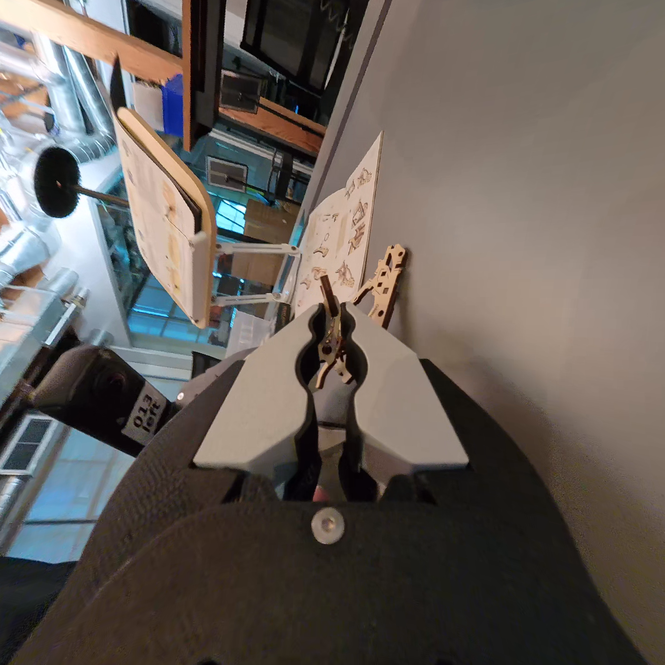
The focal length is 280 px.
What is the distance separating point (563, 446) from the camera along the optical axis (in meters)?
0.08

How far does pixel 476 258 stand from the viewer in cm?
12.4

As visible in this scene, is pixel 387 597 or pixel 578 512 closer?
pixel 387 597

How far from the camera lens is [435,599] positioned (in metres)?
0.04

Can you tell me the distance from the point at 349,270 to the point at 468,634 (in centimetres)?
25.3

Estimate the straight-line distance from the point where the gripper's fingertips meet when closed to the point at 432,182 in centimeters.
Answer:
9.8

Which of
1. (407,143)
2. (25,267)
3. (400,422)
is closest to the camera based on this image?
(400,422)

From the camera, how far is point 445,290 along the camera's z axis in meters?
0.14

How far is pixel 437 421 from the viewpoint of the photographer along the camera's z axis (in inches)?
2.89

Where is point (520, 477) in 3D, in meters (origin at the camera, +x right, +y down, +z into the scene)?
(0.041, 0.032, 0.061)

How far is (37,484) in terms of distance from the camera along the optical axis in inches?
147.37

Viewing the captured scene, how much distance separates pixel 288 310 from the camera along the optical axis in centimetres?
51.6

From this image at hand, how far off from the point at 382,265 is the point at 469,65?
0.387 ft

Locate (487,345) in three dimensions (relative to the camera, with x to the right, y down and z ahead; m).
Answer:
(0.061, 0.005, 0.110)

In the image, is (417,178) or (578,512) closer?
(578,512)

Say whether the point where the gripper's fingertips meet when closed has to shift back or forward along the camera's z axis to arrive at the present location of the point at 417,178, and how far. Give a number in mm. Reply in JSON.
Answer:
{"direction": "forward", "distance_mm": 35}

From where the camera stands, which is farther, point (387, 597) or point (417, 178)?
point (417, 178)

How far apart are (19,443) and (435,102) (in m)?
5.21

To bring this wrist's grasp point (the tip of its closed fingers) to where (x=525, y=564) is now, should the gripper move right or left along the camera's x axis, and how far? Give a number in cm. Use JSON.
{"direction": "right", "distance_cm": 3.1}

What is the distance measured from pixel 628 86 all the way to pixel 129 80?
4.74 m

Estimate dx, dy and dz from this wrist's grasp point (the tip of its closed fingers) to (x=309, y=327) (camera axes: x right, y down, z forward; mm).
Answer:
(-10, 13, -41)

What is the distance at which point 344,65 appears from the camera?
1.47m

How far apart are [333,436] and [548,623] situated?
0.19m

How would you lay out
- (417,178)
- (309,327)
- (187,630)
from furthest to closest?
(417,178) > (309,327) > (187,630)

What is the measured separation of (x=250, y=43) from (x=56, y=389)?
7.935ft

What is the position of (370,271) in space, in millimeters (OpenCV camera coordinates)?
(31, -50, 230)

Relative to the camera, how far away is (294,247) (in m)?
0.52
